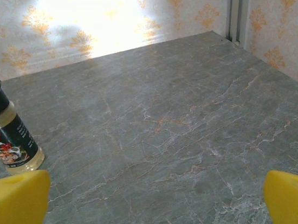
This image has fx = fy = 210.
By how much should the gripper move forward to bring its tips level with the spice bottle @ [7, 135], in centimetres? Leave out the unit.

10.0

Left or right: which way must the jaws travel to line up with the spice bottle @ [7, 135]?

left

